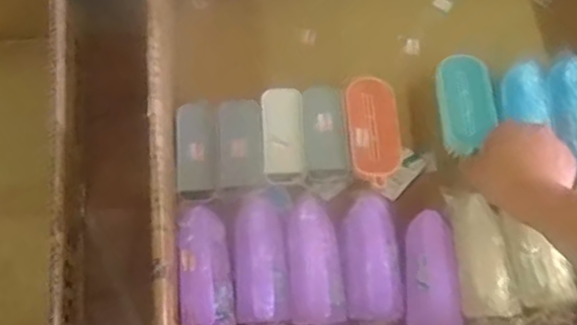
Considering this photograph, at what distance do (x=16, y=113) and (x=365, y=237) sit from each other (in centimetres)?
46.3

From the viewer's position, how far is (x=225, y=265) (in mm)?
698

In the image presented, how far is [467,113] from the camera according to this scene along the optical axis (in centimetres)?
75.5

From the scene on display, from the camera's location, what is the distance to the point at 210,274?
67.7 centimetres

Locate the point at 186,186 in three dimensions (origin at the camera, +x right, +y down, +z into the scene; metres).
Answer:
(-0.118, 0.027, 0.731)

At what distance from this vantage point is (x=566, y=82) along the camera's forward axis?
2.456 ft

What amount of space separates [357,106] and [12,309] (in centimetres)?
46.8

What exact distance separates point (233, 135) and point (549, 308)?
397 mm

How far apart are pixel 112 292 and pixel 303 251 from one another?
0.220 meters

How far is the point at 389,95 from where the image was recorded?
0.754 meters

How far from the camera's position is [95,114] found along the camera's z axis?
744 millimetres

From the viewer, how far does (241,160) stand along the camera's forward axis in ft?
2.448

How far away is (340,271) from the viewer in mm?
687

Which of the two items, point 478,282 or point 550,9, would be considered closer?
point 478,282

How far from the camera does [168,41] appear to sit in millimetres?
727

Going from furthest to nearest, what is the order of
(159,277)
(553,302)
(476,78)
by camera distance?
(476,78), (553,302), (159,277)

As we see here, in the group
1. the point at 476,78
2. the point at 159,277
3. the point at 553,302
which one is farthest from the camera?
the point at 476,78

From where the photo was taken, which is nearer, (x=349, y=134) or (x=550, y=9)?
(x=349, y=134)

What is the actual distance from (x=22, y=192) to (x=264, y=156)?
1.012 feet

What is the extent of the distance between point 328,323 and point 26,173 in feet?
1.367

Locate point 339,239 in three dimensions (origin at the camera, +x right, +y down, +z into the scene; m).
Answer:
(0.055, 0.083, 0.694)

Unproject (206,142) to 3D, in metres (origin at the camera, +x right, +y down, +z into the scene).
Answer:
(-0.097, -0.023, 0.746)

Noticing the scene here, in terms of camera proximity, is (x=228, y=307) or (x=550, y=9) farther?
(x=550, y=9)
